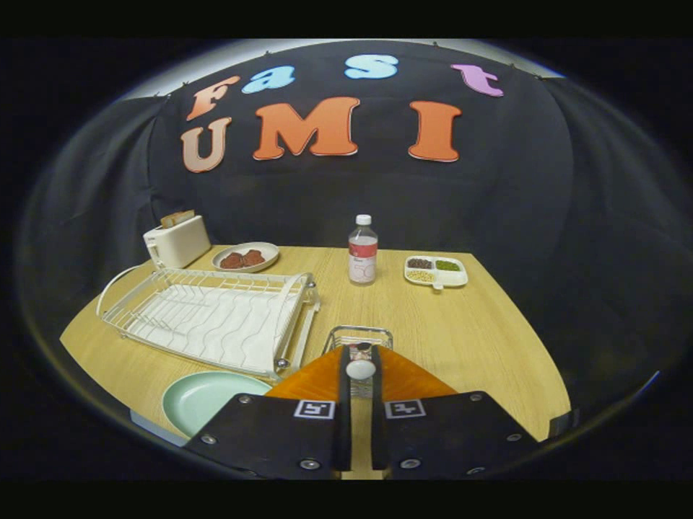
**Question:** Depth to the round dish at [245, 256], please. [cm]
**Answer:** 64.9 cm.

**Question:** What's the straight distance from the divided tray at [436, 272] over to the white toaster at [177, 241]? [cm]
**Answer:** 73.6 cm.

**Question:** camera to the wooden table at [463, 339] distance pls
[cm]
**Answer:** 37.4 cm.

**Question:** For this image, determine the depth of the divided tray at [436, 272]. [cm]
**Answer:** 56.8 cm.

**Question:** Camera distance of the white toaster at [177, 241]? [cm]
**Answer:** 57.5 cm.

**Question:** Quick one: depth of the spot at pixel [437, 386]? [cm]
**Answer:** 8.7 cm.

